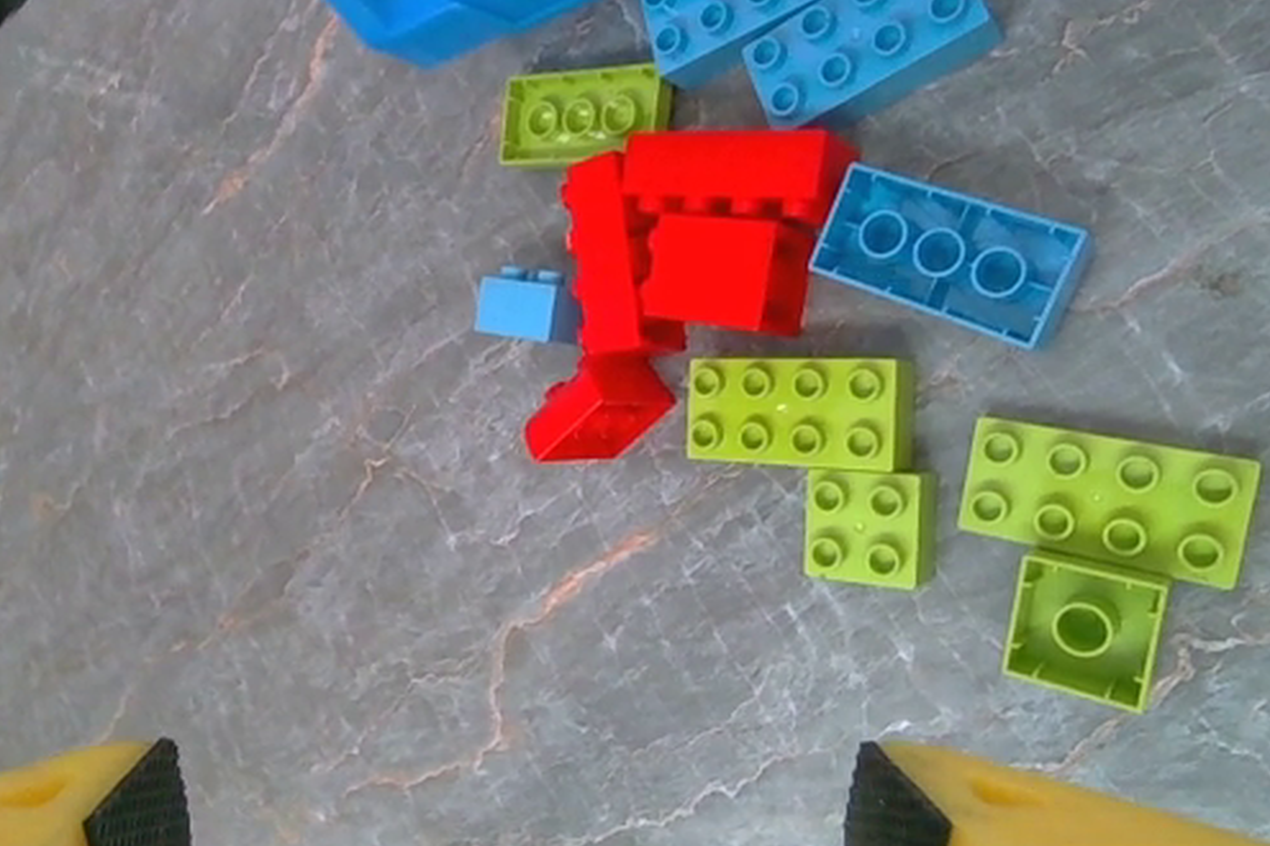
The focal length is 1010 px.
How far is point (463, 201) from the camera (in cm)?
39.4
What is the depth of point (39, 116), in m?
0.593
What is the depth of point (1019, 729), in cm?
27.3
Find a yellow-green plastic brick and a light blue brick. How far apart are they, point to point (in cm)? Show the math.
Yellow-green plastic brick: pixel (1158, 508), depth ≈ 24.6 cm
Light blue brick: pixel (989, 265), depth ≈ 26.1 cm
Gap in the image plane ≈ 7.2 cm
Depth gap = 26.1 − 24.6 = 1.5 cm
Distance = √(gap in the image plane² + depth gap²) = √(7.2² + 1.5²) = 7.4 cm
